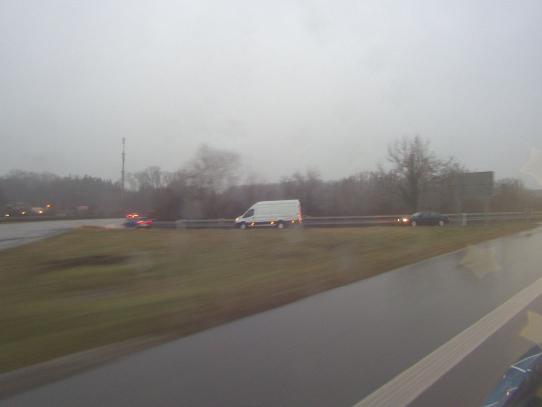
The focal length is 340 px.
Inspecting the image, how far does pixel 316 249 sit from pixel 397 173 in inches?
1515

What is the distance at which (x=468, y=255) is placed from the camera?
10178mm

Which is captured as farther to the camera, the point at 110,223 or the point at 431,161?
the point at 431,161

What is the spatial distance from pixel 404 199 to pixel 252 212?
66.0 feet

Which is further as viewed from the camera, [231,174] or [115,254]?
[231,174]

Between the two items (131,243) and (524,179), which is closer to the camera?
(131,243)

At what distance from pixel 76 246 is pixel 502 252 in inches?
685

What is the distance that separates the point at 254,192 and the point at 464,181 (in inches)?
913

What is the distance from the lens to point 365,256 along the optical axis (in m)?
10.0

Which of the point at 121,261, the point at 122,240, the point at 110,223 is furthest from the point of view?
the point at 110,223

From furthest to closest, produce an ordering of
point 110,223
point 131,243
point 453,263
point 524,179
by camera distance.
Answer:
point 524,179 > point 110,223 > point 131,243 > point 453,263

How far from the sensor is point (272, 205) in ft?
106

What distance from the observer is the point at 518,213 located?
129 feet

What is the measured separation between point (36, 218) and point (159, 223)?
97.7 feet

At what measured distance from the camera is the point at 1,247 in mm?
16178

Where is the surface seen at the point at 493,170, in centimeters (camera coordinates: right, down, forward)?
(1562, -222, 2457)

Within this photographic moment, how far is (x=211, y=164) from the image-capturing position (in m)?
41.8

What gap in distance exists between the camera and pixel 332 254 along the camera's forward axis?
1093cm

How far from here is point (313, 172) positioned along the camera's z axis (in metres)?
44.4

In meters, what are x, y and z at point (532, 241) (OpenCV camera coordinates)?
(10.49, 1.46, 14.17)

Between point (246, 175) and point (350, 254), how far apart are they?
32846mm

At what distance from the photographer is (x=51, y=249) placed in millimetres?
15912

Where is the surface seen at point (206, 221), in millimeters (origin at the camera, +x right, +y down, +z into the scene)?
(-8672, 2284, 44619)
